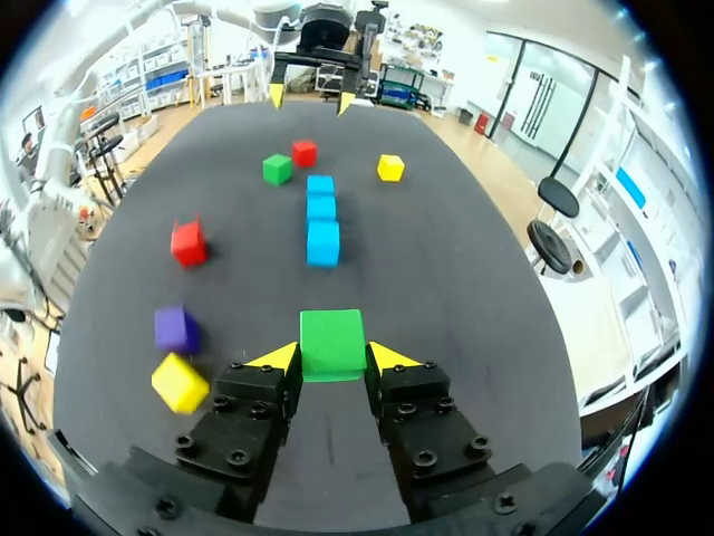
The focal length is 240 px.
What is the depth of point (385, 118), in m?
0.554
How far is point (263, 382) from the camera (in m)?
0.065
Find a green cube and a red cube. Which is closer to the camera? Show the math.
Green cube: pixel (333, 351), depth ≈ 9.6 cm
Red cube: pixel (304, 147), depth ≈ 32.9 cm
Comparison: 9.6 < 32.9
Closer to the camera: green cube
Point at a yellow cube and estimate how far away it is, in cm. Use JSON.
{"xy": [176, 382], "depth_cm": 12.1}
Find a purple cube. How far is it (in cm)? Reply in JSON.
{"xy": [174, 326], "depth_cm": 14.6}
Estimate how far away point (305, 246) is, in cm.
25.2
